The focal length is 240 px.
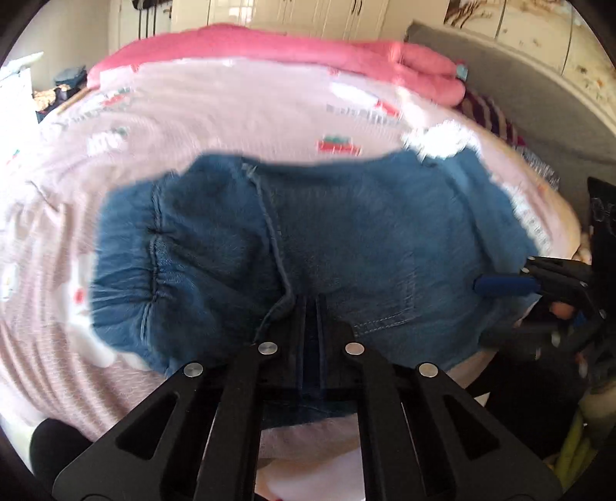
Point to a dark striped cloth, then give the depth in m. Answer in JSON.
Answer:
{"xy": [489, 115], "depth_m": 0.773}

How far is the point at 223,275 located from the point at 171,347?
43 millimetres

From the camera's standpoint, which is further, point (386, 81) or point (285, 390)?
point (386, 81)

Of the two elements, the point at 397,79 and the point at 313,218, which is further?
the point at 397,79

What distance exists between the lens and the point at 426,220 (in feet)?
0.522

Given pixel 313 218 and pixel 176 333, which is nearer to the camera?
pixel 176 333

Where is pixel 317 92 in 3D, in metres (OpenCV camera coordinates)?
(0.015, -0.249, 0.328)

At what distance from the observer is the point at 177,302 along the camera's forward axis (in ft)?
0.307

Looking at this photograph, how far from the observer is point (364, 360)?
0.066m

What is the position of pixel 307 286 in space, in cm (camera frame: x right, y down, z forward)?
(0.0, 2.0, 12.0)

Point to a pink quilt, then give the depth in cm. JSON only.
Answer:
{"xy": [308, 50], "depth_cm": 53.5}

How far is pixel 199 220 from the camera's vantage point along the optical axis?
118mm

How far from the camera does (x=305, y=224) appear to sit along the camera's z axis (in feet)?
0.456

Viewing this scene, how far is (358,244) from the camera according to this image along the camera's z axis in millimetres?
140

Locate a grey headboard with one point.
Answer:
(519,84)

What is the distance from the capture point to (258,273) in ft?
0.382

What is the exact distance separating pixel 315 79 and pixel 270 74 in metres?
0.087

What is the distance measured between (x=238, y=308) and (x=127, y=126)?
0.252m

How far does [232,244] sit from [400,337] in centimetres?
10.5

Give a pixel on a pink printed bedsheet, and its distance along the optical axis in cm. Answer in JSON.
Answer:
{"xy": [230, 115], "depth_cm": 23.3}

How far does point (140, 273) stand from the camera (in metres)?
0.094
